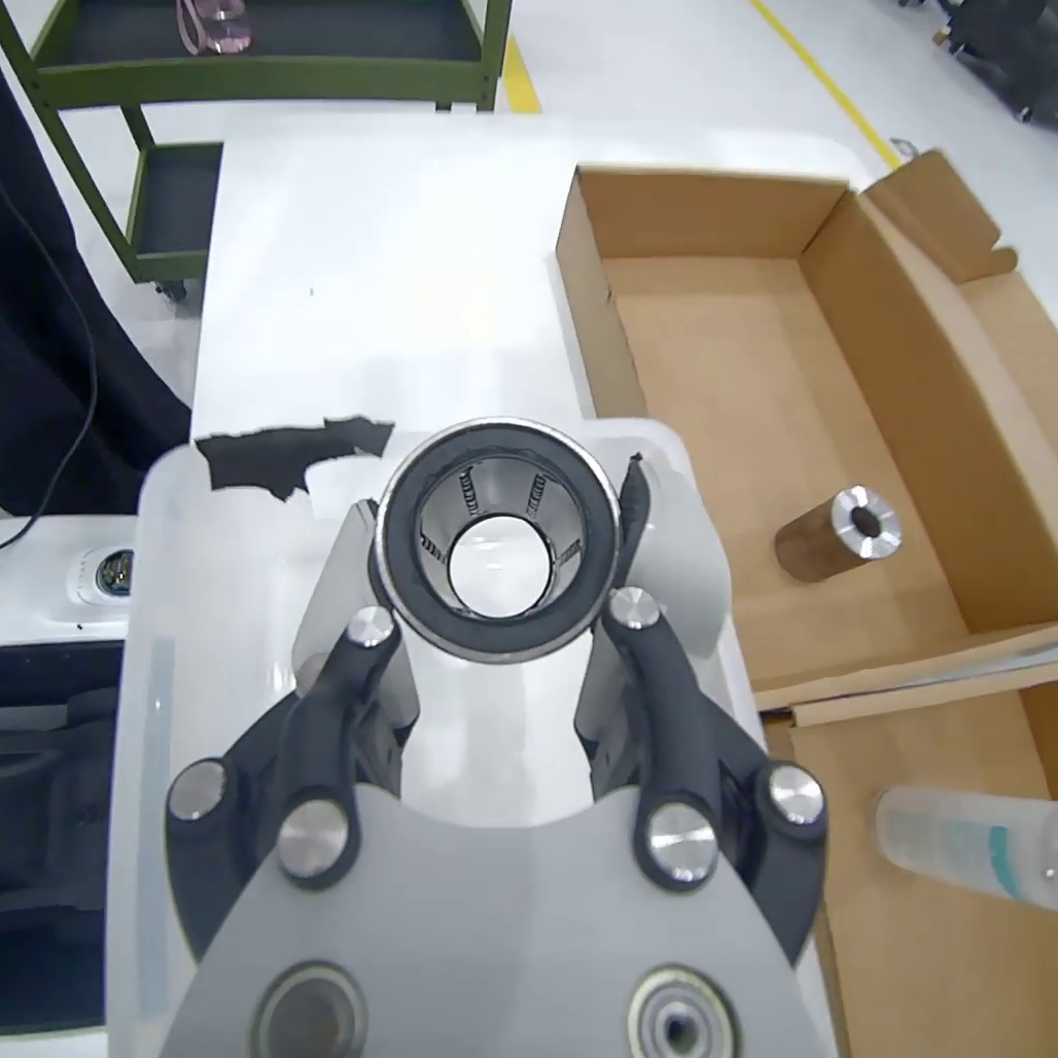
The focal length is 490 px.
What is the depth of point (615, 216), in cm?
32.9
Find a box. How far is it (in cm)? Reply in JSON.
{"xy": [817, 338], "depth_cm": 35.0}
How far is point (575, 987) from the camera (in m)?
0.05
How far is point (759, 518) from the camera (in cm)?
28.9
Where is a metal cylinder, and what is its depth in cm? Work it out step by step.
Location: (853, 530)
Edges: (775, 554), (896, 513)
Size in pixels = √((896 − 775)² + (554 − 513)²) = 128 px
Real size ≈ 6.3 cm
Depth = focal length × real size / size in pixels = 490 × 6.3 / 128 = 24.1 cm
